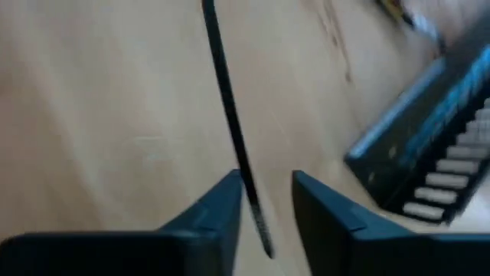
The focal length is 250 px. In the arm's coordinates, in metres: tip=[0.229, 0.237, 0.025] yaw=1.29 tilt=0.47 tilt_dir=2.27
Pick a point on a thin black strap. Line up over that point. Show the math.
Thin black strap: pixel (230, 123)
Where the gripper would land: (244, 171)
Error right in the picture: about -0.009 m
Error up in the picture: about 0.029 m
Picture right, in the arm's axes = (cos(yaw), sin(yaw)) = (cos(1.29), sin(1.29)) = (0.277, 0.961)
Picture up, in the arm's axes = (-sin(yaw), cos(yaw)) = (-0.961, 0.277)
Move = error right * picture right + error up * picture up = -0.009 * (0.277, 0.961) + 0.029 * (-0.961, 0.277) = (-0.030, -0.001) m
New position = tip + move = (0.229, 0.237) + (-0.030, -0.001) = (0.199, 0.236) m
Distance to move = sqrt((-0.030)^2 + (-0.001)^2) = 0.030 m
Already lined up (within 0.02 m)? 0.030 >= 0.02, so no
